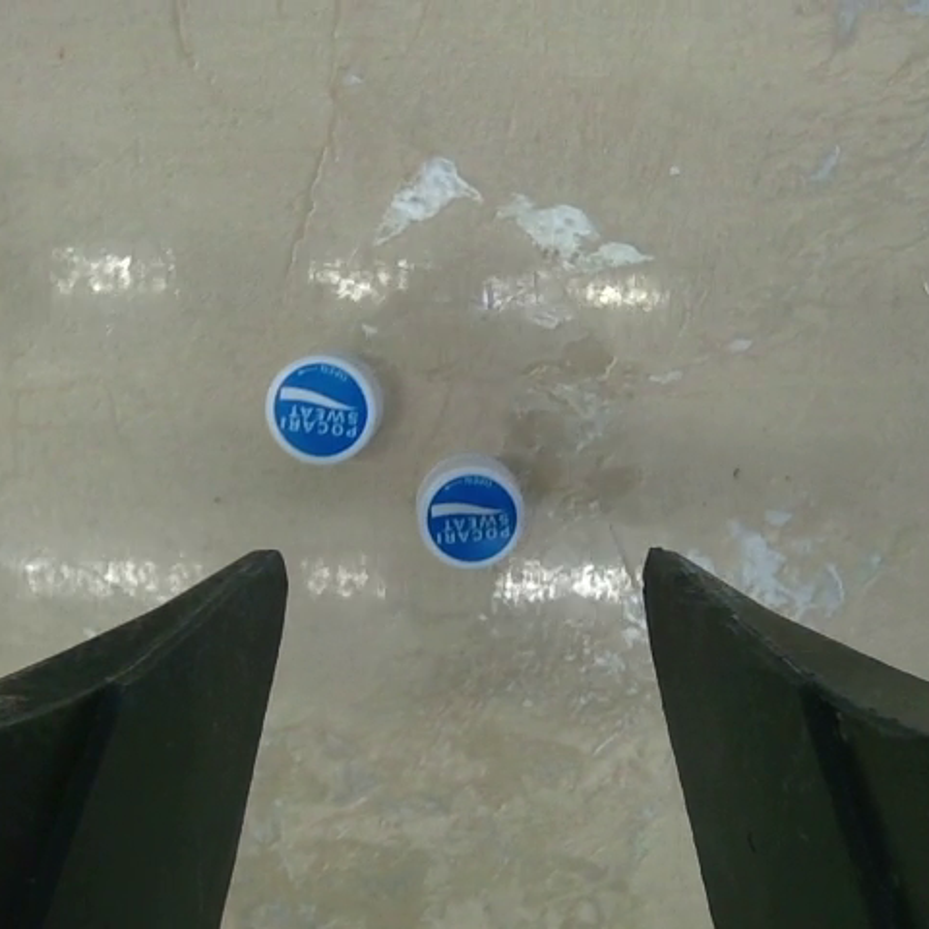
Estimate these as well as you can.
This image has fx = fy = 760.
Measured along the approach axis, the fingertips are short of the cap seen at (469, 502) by 1.7 inches.
